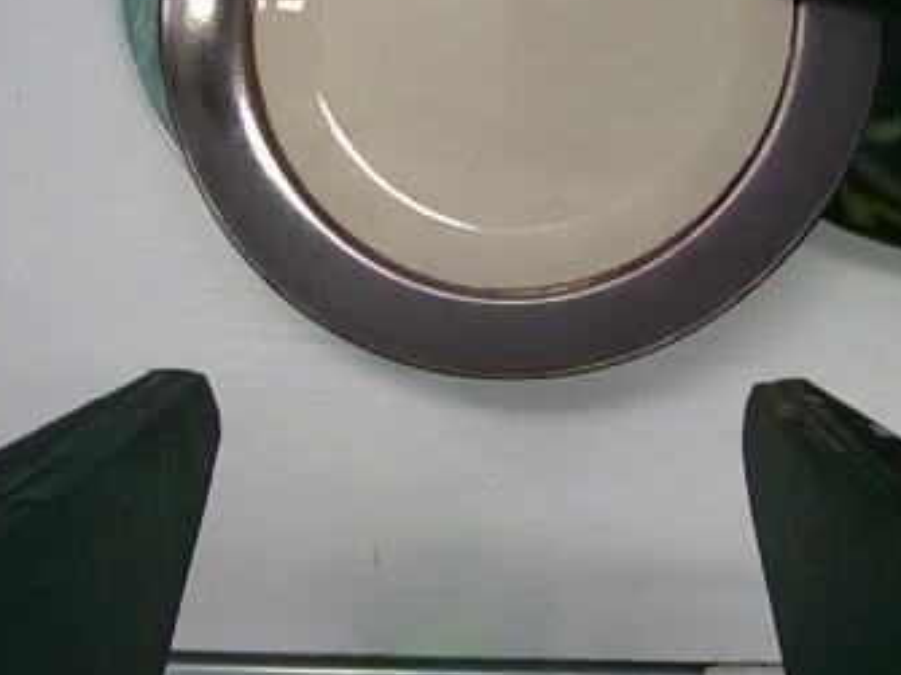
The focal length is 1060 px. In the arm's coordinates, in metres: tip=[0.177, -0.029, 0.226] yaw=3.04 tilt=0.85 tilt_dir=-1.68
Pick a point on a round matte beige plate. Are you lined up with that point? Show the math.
Round matte beige plate: pixel (528, 36)
Where the gripper would land if lowered vertically: (493, 313)
Gap right in the image ≈ 0.010 m
Gap up in the image ≈ 0.088 m
Image right, in the arm's axes = (cos(yaw), sin(yaw)) = (cos(3.04), sin(3.04)) = (-0.995, 0.101)
Image up, in the arm's axes = (-sin(yaw), cos(yaw)) = (-0.101, -0.995)
Move = gap right · image right + gap up · image up = 0.010 · (-0.995, 0.101) + 0.088 · (-0.101, -0.995) = (-0.019, -0.087) m
New position = tip + move = (0.177, -0.029) + (-0.019, -0.087) = (0.158, -0.116) m
Distance to move = √((-0.019)² + (-0.087)²) = 0.089 m
Lined up (within 0.02 m)? 0.089 ≥ 0.02, so no
